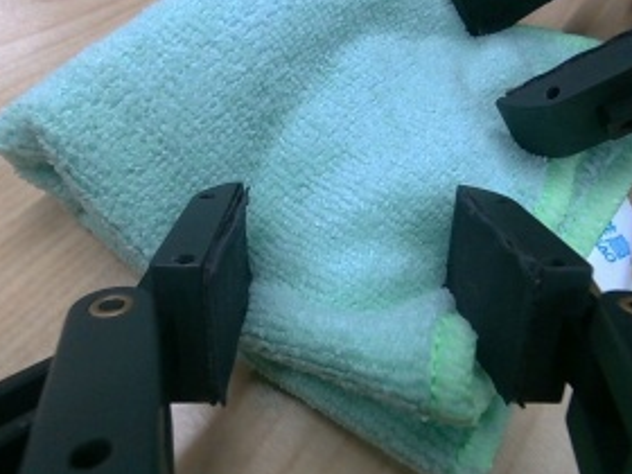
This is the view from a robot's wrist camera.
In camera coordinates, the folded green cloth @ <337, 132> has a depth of 10.5 centimeters.
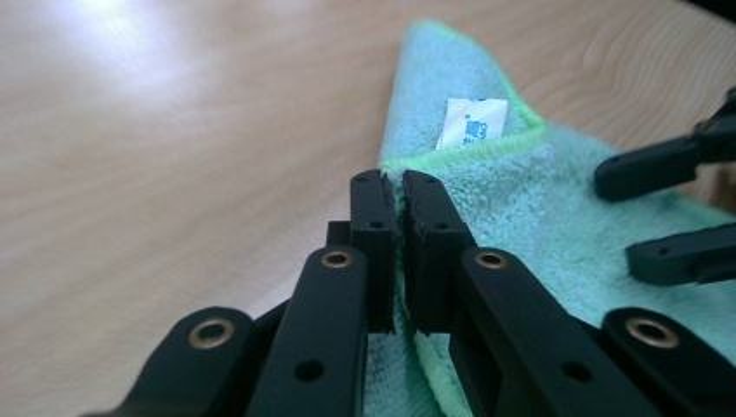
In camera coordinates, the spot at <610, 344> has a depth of 5.7 centimeters.
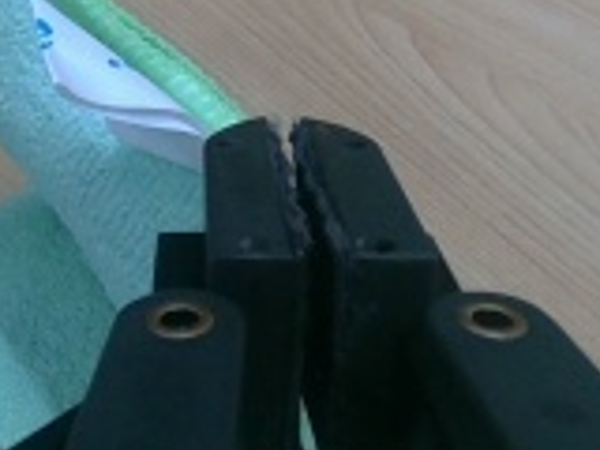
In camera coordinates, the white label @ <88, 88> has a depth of 12.3 centimeters.
